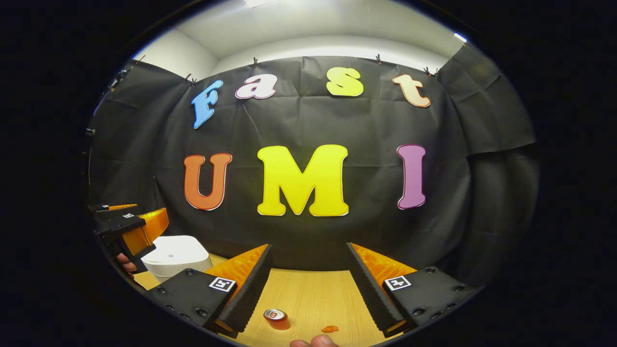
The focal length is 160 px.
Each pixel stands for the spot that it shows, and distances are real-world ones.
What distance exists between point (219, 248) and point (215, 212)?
0.734 ft

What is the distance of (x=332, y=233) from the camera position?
0.568 meters

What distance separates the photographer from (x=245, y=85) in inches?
25.59

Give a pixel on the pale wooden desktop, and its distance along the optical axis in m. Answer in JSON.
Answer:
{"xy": [313, 294], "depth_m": 0.443}

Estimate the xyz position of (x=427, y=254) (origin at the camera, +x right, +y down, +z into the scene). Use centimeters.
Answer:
(62.6, 45.5, 54.5)

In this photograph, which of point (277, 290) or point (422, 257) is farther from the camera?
point (422, 257)

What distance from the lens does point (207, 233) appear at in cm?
59.7

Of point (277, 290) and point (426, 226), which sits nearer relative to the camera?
point (277, 290)

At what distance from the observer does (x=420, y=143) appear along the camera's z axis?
562 mm

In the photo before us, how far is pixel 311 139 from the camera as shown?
1.943 ft

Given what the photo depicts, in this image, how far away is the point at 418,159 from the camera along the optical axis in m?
0.553

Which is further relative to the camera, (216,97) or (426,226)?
(216,97)

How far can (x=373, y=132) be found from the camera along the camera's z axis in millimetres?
583

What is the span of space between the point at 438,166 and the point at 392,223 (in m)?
0.392

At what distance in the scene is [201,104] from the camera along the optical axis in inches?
26.08

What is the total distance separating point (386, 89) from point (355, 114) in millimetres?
310

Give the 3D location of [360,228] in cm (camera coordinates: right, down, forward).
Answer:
(20.2, 22.1, 56.1)

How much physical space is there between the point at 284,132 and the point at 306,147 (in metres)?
0.121
